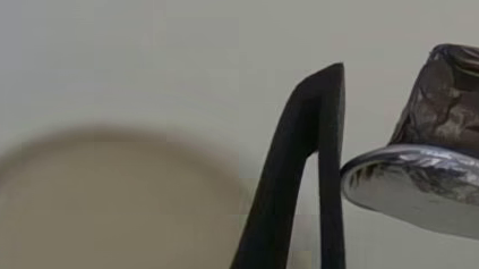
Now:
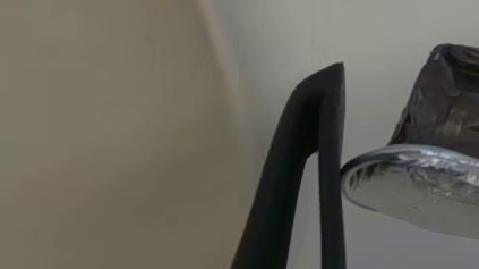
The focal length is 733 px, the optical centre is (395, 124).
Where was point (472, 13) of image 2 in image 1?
[466, 254]
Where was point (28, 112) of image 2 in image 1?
out of view
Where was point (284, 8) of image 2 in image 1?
[356, 252]
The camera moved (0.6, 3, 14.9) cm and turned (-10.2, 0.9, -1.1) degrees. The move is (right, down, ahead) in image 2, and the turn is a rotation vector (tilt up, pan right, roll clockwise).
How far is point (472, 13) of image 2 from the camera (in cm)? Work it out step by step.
Match in image 1: (466, 254)
Lens distortion: small
Corrected for the turn = (466, 254) rotated by (10.2, -0.9, 1.1) degrees = (452, 123)
Parallax in y = 123 - 13 = 110 px
Pixels from centre = 123 - 124 = -1 px
Depth = (focal length * move down - pixels from centre * move ahead) / parallax = (733 * 3 - (-1) * 14.9) / 110 = (2199 - (-14.9)) / 110 = 2213.9 / 110 = 20.1 cm
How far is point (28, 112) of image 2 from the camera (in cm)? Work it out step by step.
Match in image 1: out of view, so can't triangulate
Depth by eye ≈ 21.1 cm
